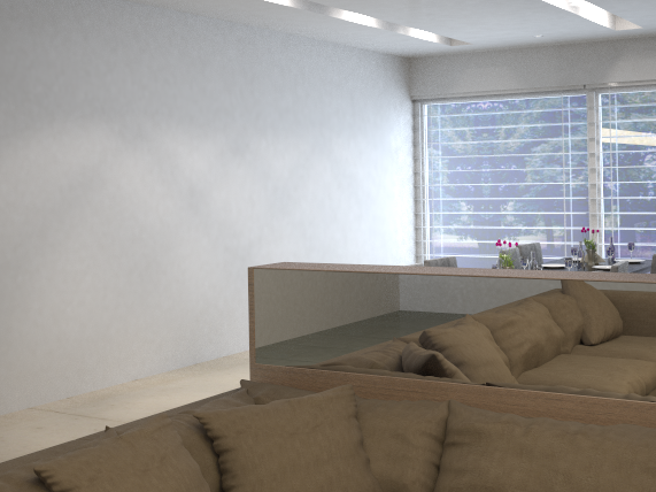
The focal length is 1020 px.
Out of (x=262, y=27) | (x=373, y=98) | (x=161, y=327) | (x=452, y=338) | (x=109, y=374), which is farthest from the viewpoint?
(x=373, y=98)

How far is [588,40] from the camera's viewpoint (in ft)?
30.0

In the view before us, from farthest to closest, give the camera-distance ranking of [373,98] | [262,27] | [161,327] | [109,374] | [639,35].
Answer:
1. [373,98]
2. [639,35]
3. [262,27]
4. [161,327]
5. [109,374]

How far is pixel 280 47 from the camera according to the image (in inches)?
321

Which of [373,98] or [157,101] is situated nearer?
[157,101]

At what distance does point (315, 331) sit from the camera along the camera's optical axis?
330cm

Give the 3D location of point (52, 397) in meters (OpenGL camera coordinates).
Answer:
(-1.65, -0.90, -6.11)

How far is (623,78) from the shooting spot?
29.9ft

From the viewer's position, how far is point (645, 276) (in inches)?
114

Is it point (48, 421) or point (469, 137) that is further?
point (469, 137)

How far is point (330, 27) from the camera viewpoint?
793cm

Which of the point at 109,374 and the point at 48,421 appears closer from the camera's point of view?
the point at 48,421

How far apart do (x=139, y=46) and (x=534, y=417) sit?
4690 mm

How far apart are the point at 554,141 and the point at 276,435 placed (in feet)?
24.4

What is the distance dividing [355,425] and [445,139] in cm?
762

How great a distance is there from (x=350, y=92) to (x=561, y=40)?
76.5 inches

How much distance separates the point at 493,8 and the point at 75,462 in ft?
18.6

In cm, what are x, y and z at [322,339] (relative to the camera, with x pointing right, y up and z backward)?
(-2, -30, -329)

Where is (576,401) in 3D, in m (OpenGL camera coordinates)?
(0.69, -0.43, -2.88)

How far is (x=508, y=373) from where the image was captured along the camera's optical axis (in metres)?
2.97

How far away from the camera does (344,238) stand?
9093 millimetres

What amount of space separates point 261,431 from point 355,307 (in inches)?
24.9

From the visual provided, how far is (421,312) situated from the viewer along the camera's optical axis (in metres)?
3.10
